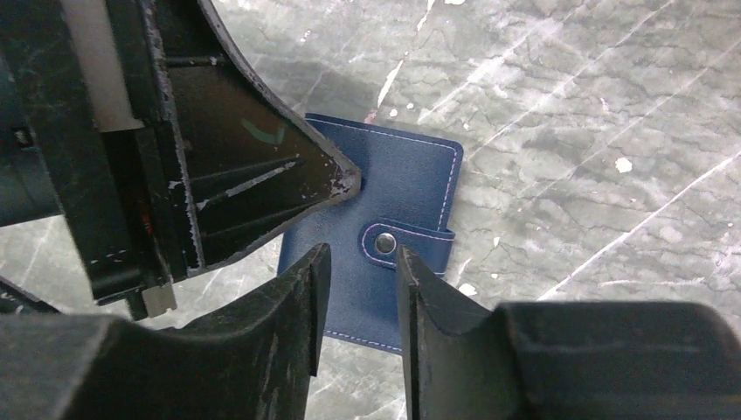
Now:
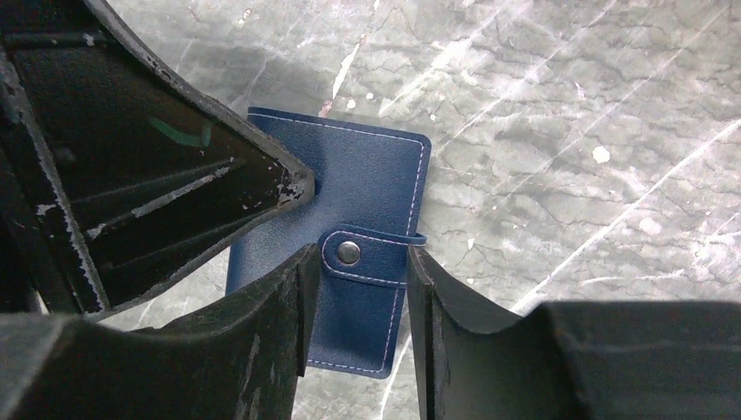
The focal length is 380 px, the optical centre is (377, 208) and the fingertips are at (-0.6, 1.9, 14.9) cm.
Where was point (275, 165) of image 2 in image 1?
[331, 163]
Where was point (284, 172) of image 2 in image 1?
[337, 169]
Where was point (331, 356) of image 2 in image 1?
[365, 333]
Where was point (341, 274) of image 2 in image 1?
[378, 261]
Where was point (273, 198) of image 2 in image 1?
[326, 190]
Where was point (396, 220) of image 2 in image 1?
[429, 217]
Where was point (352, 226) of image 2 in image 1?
[390, 219]
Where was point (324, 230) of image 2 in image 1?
[365, 222]
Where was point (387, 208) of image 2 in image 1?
[421, 205]
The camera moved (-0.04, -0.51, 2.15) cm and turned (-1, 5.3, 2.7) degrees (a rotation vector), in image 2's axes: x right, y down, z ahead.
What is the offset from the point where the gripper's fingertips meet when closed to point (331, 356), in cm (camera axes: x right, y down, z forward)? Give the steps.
Same point in image 1: (365, 333)
Lens distortion: small
Without the rotation = (365, 333) rotated by (1, -5.3, -2.7) degrees = (336, 328)
Disparity in y = 328 − 356 = -28 px
Pixels from centre = 328 − 208 = 120 px
Depth = (focal length × move down − pixels from centre × move ahead) / disparity = (380 × (-0.51) − 120 × 2.15) / (-28) = (-193.8 − 258) / (-28) = -451.8 / (-28) = 16.1 cm
Right of the camera = (x − centre x) × depth / focal length = (331 − 377) × 16.1 / 380 = -1.9 cm
Down from the camera = (y − centre y) × depth / focal length = (356 − 208) × 16.1 / 380 = 6.3 cm
From the fingertips = (right, down, depth) − fingertips = (-1.9, 6.3, 16.1) − (-0.6, 1.9, 14.9) = (-1.3, 4.4, 1.2) cm
Between the fingers? no
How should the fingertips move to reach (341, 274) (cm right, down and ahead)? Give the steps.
Same point in image 1: (378, 261)
Lens distortion: small
Without the rotation = (378, 261) rotated by (1, -5.3, -2.7) degrees = (345, 255)
Disparity in y = 255 − 274 = -19 px
Pixels from centre = 255 − 208 = 47 px
Depth = (focal length × move down − pixels from centre × move ahead) / disparity = (380 × (-0.51) − 47 × 2.15) / (-19) = (-193.8 − 101.05) / (-19) = -294.85 / (-19) = 15.5 cm
Right of the camera = (x − centre x) × depth / focal length = (341 − 377) × 15.5 / 380 = -1.5 cm
Down from the camera = (y − centre y) × depth / focal length = (274 − 208) × 15.5 / 380 = 2.7 cm
From the fingertips = (right, down, depth) − fingertips = (-1.5, 2.7, 15.5) − (-0.6, 1.9, 14.9) = (-0.9, 0.8, 0.6) cm
Between the fingers? yes
